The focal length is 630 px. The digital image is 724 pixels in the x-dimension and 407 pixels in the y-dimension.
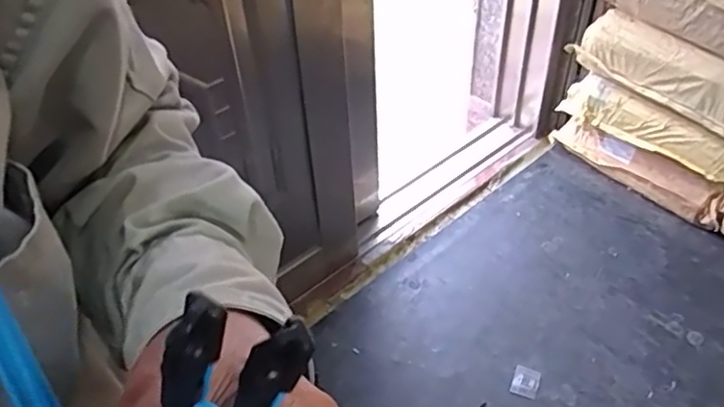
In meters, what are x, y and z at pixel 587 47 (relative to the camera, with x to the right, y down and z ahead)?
(0.469, -0.322, 1.287)

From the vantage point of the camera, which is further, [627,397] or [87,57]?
[627,397]

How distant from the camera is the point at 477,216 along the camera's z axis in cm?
136.6

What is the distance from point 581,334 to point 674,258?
0.292 meters

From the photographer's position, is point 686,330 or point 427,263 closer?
point 686,330

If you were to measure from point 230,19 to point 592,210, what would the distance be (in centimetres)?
88.7

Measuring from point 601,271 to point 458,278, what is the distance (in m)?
0.288

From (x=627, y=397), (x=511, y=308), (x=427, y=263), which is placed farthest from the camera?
(x=427, y=263)

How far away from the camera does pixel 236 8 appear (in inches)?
32.98

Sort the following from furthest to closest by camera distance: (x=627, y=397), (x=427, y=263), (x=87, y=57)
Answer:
(x=427, y=263) → (x=627, y=397) → (x=87, y=57)

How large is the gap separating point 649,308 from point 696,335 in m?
0.094

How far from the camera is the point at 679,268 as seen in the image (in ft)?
4.000

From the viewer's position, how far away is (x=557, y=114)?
1444 millimetres

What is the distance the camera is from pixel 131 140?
0.304m

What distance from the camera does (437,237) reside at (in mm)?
1329

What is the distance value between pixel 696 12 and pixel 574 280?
1.775 feet

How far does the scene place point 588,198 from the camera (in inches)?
54.65

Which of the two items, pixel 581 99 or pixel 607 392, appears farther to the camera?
pixel 581 99

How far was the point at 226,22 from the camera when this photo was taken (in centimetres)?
83.3

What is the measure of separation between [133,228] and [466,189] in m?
1.222

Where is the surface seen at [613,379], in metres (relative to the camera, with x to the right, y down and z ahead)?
(0.439, 0.307, 1.049)

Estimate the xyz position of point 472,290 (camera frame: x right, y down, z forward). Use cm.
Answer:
(21.8, 17.0, 121.2)

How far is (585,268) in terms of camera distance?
4.026ft
